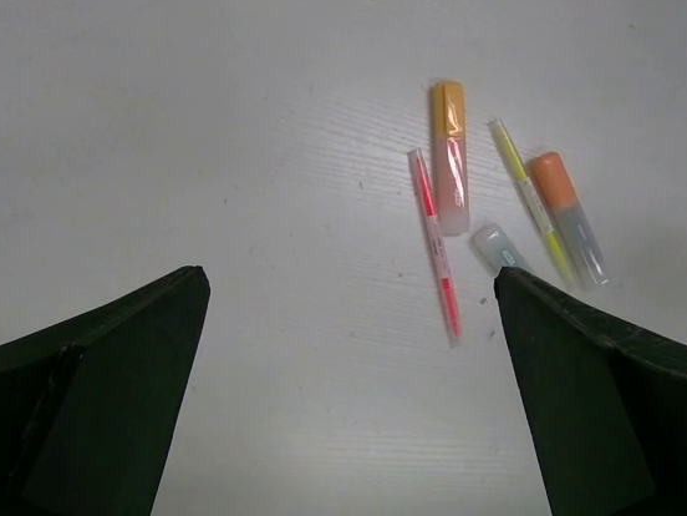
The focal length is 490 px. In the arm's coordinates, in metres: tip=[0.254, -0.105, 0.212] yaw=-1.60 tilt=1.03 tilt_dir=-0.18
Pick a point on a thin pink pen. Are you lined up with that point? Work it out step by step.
Thin pink pen: pixel (415, 157)
Going straight down, the gripper lands at: (294, 281)
Offset right in the image ~ 0.089 m
Offset up in the image ~ 0.093 m
Image right, in the arm's axes = (cos(yaw), sin(yaw)) = (cos(-1.60), sin(-1.60)) = (-0.029, -1.000)
Image up, in the arm's axes = (-sin(yaw), cos(yaw)) = (1.000, -0.029)
Move = offset right * image right + offset up * image up = 0.089 * (-0.029, -1.000) + 0.093 * (1.000, -0.029) = (0.090, -0.092) m
New position = tip + move = (0.254, -0.105) + (0.090, -0.092) = (0.344, -0.197) m
Distance to move = sqrt(0.090**2 + (-0.092)**2) = 0.129 m
Lined up (within 0.02 m)? 0.129 >= 0.02, so no
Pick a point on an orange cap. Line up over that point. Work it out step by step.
Orange cap: pixel (550, 173)
Going straight down, the gripper lands at: (294, 281)
Offset right in the image ~ 0.198 m
Offset up in the image ~ 0.084 m
Image right, in the arm's axes = (cos(yaw), sin(yaw)) = (cos(-1.60), sin(-1.60)) = (-0.029, -1.000)
Image up, in the arm's axes = (-sin(yaw), cos(yaw)) = (1.000, -0.029)
Move = offset right * image right + offset up * image up = 0.198 * (-0.029, -1.000) + 0.084 * (1.000, -0.029) = (0.078, -0.200) m
New position = tip + move = (0.254, -0.105) + (0.078, -0.200) = (0.332, -0.305) m
Distance to move = sqrt(0.078**2 + (-0.200)**2) = 0.215 m
Lined up already (within 0.02 m)? 0.215 >= 0.02, so no
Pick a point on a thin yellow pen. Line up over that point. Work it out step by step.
Thin yellow pen: pixel (509, 153)
Going straight down, the gripper lands at: (294, 281)
Offset right in the image ~ 0.169 m
Offset up in the image ~ 0.101 m
Image right, in the arm's axes = (cos(yaw), sin(yaw)) = (cos(-1.60), sin(-1.60)) = (-0.029, -1.000)
Image up, in the arm's axes = (-sin(yaw), cos(yaw)) = (1.000, -0.029)
Move = offset right * image right + offset up * image up = 0.169 * (-0.029, -1.000) + 0.101 * (1.000, -0.029) = (0.096, -0.172) m
New position = tip + move = (0.254, -0.105) + (0.096, -0.172) = (0.350, -0.277) m
Distance to move = sqrt(0.096**2 + (-0.172)**2) = 0.197 m
Lined up already (within 0.02 m)? 0.197 >= 0.02, so no
